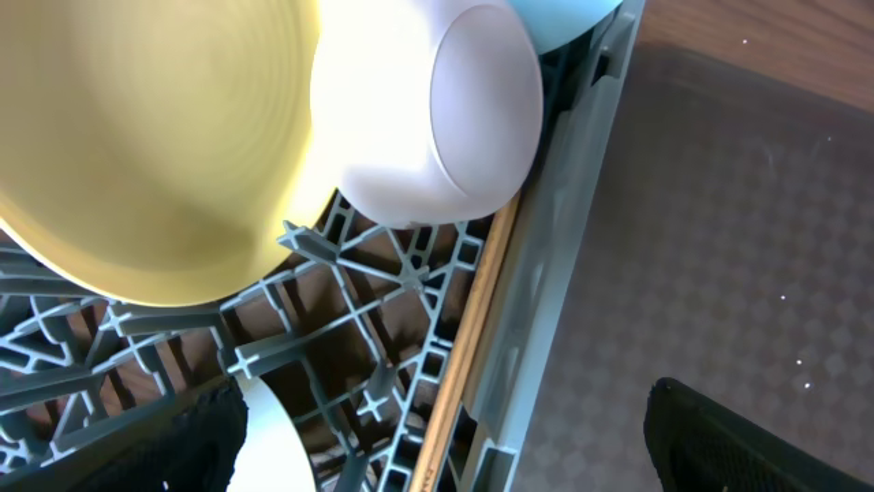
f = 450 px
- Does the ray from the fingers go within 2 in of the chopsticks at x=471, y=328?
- no
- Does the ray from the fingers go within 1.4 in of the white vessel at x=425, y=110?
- no
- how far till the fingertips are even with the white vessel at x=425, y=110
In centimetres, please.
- 9.7 cm
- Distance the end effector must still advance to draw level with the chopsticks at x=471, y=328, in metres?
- 0.131 m
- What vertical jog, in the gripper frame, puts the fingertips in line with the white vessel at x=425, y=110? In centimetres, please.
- 4.6 cm up
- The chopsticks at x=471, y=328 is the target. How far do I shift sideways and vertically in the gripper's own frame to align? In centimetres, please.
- 1.8 cm right, then 7.7 cm down
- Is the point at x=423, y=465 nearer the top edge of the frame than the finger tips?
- no
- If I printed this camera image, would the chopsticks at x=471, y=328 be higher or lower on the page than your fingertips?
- higher
